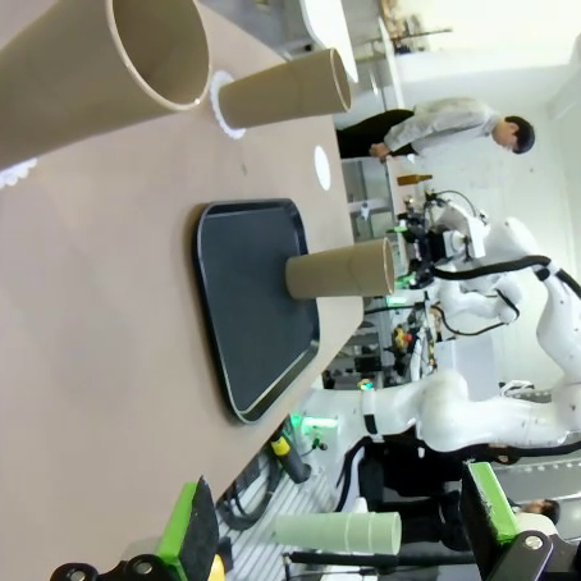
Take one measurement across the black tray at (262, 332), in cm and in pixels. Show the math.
True span: about 26.0 cm
Edge pixels: (241, 201), (275, 398)
Span in the image = sqrt((275 - 241)^2 + (398 - 201)^2) = 200 px
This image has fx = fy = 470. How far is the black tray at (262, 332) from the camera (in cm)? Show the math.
Depth = focal length * true span / span in the image = 470 * 26.0 / 200 = 61.1 cm
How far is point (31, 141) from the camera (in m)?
0.20
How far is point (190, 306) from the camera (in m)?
0.47
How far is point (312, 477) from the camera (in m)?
1.12
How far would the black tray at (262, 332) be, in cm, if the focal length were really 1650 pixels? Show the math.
Depth = focal length * true span / span in the image = 1650 * 26.0 / 200 = 214.5 cm
